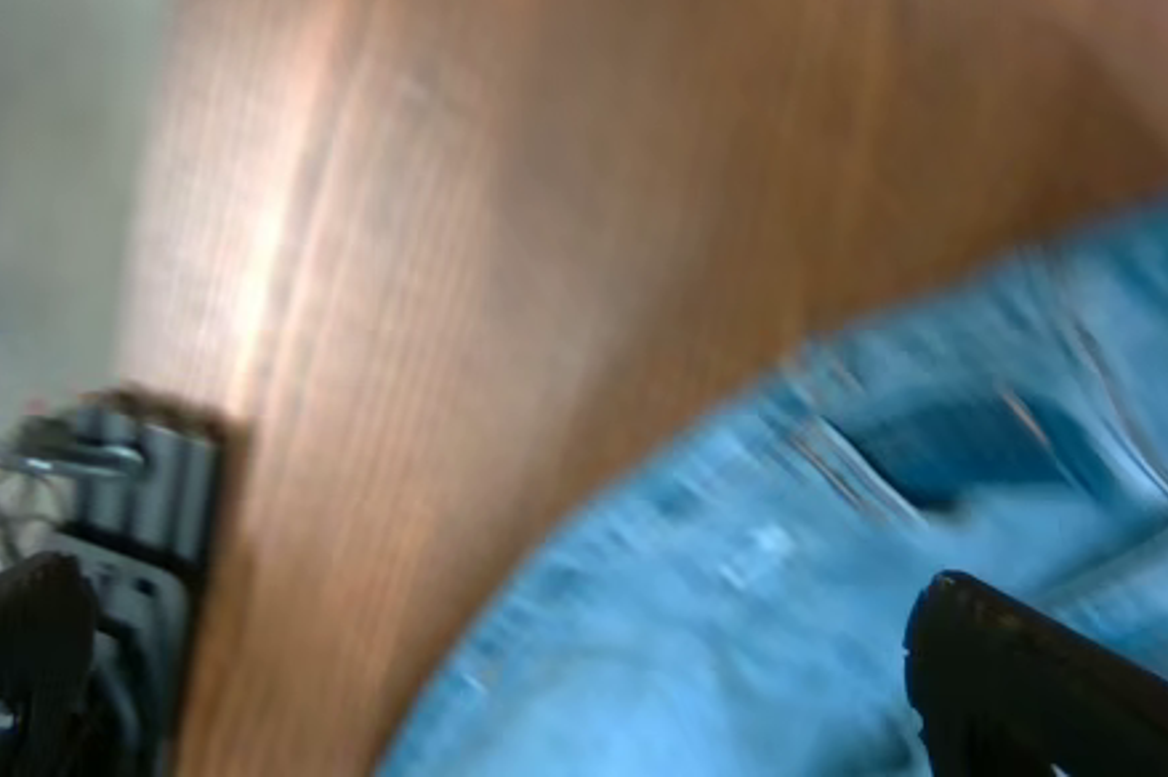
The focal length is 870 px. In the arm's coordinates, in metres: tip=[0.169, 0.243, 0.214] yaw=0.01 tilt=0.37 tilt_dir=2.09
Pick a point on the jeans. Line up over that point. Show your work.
Jeans: pixel (1068, 432)
Spot straight below the gripper: (619, 308)
Error right in the picture ~ 0.145 m
Error up in the picture ~ -0.031 m
Picture right, in the arm's axes = (cos(yaw), sin(yaw)) = (cos(0.01), sin(0.01)) = (1.000, 0.010)
Picture up, in the arm's axes = (-sin(yaw), cos(yaw)) = (-0.010, 1.000)
Move = error right * picture right + error up * picture up = 0.145 * (1.000, 0.010) + (-0.031) * (-0.010, 1.000) = (0.145, -0.030) m
Target = tip + move = (0.169, 0.243) + (0.145, -0.030) = (0.314, 0.213) m
Length of the move = sqrt(0.145**2 + (-0.030)**2) = 0.148 m
Already lined up (within 0.02 m)? 0.148 >= 0.02, so no
